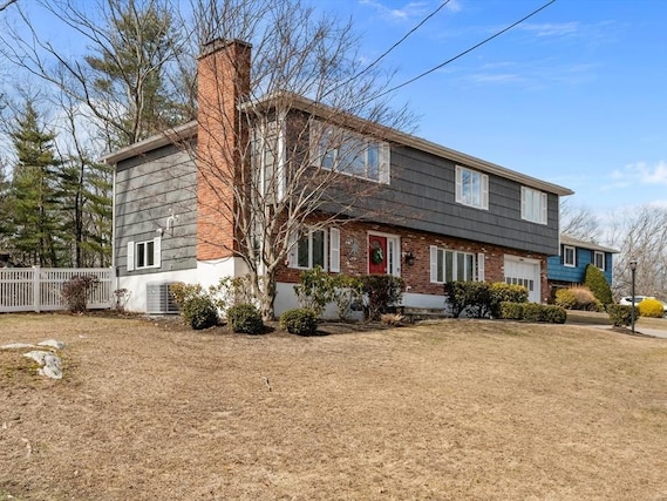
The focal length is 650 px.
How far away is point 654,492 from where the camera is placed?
21.0ft

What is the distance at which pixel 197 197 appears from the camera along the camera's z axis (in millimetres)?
16322

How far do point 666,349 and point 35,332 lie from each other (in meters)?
13.5

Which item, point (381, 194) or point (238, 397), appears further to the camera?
point (381, 194)

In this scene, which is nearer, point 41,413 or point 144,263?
point 41,413

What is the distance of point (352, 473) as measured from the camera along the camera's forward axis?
20.3ft

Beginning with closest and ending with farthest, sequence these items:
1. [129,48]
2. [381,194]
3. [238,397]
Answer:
[238,397] < [381,194] < [129,48]

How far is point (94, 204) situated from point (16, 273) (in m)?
11.5

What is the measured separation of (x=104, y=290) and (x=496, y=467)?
15404 millimetres

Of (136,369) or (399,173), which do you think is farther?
(399,173)

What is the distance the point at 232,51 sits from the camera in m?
13.9

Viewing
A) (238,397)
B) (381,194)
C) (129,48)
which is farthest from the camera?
(129,48)

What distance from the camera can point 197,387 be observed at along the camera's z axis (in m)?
8.54

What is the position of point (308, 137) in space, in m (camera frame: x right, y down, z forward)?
(-0.55, -2.53, 14.53)

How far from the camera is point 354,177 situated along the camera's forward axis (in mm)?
16467

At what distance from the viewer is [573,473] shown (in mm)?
6657

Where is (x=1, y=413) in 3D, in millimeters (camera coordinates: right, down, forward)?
(-3545, 1741, 6920)

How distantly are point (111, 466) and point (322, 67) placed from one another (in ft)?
32.7

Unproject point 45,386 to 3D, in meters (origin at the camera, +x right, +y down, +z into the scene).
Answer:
(-3.52, 1.66, 7.89)

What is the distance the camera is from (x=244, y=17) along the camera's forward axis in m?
13.7

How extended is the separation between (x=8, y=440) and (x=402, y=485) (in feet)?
12.6

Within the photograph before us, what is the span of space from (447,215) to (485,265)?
3636 mm

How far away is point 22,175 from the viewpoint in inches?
1056
